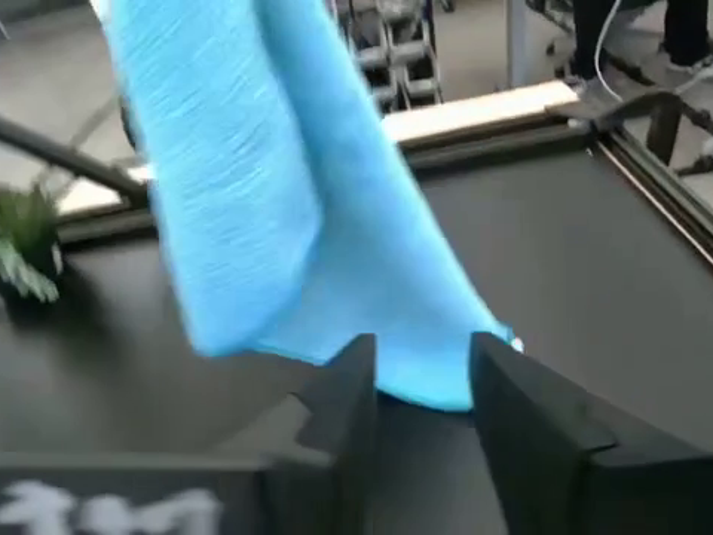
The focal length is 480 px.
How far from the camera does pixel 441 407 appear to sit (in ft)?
1.08

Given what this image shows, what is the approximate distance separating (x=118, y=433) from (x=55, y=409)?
74 millimetres

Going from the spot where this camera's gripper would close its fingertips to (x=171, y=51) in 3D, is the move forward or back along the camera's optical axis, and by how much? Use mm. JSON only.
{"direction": "forward", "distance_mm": 57}

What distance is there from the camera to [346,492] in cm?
6.5

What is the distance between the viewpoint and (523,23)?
224.2cm

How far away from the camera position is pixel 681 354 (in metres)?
0.33

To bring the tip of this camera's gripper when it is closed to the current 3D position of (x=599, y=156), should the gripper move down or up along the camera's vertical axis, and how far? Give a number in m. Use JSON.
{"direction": "up", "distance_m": 0.144}

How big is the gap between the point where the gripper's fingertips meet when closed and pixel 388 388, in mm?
226

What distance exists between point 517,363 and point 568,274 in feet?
1.17

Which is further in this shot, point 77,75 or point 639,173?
point 77,75

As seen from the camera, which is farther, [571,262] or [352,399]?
[571,262]

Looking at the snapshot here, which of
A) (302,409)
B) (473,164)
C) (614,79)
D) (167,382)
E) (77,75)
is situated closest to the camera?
(302,409)

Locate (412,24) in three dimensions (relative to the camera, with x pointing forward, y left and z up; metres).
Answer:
(1.964, -0.231, 1.000)

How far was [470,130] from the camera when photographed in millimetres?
601

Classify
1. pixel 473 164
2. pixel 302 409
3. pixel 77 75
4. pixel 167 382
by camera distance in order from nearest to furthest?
pixel 302 409
pixel 167 382
pixel 473 164
pixel 77 75

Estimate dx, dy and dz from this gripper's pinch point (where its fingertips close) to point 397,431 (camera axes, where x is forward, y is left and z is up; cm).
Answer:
(21.9, -1.3, -9.4)

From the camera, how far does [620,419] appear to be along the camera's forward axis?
6.3 centimetres

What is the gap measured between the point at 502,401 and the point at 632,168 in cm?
49.7

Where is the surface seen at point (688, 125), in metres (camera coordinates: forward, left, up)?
(1.993, -1.429, 0.611)

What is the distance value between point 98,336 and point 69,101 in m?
3.69

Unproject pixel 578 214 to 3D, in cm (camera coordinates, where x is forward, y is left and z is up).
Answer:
(46.1, -21.8, 5.2)

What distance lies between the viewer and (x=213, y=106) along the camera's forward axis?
0.571ft

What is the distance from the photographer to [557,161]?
1.763ft

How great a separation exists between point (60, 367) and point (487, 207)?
0.44 m

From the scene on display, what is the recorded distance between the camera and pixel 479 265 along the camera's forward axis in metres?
0.44

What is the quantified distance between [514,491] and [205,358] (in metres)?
0.37
